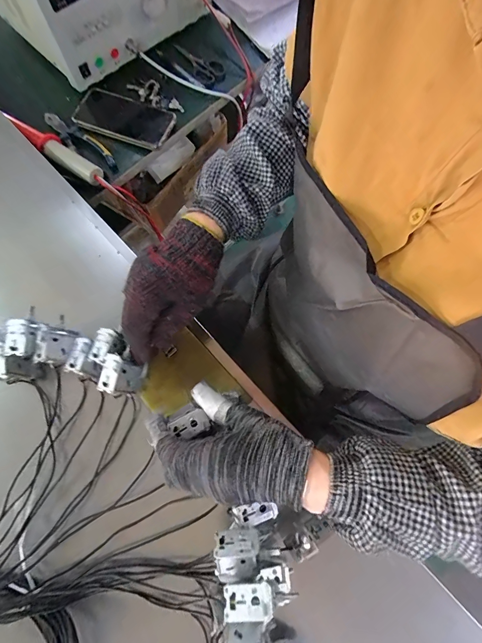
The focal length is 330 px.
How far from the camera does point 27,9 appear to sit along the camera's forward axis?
1.785 feet

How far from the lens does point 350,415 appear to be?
43.5 cm

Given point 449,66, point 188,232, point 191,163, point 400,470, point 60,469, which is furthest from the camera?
point 191,163

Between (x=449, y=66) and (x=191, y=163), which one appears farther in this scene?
(x=191, y=163)

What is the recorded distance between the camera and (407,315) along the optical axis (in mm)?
204

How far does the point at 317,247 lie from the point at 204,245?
0.382ft

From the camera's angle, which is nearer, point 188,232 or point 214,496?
point 214,496

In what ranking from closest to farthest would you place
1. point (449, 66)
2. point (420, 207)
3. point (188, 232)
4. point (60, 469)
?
1. point (449, 66)
2. point (420, 207)
3. point (188, 232)
4. point (60, 469)

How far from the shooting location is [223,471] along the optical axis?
0.866 ft

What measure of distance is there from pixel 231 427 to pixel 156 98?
1.954ft

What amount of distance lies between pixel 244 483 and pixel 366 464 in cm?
10.0

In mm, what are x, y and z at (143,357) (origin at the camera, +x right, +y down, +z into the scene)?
(-106, 39, 360)

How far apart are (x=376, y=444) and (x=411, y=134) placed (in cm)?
23.4

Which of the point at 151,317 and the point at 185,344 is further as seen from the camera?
the point at 185,344

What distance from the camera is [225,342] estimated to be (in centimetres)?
48.1

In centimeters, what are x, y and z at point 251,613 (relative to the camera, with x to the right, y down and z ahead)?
(0.8, 21.9, 24.8)

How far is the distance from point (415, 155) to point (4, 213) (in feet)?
2.699

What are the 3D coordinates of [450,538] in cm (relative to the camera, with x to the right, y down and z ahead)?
(15.3, 15.9, 24.2)

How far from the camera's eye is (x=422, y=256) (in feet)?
0.689

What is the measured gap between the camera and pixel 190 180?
2.275 feet

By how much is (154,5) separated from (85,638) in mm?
906

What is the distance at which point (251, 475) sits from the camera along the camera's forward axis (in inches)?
10.58

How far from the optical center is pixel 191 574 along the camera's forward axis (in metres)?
0.338
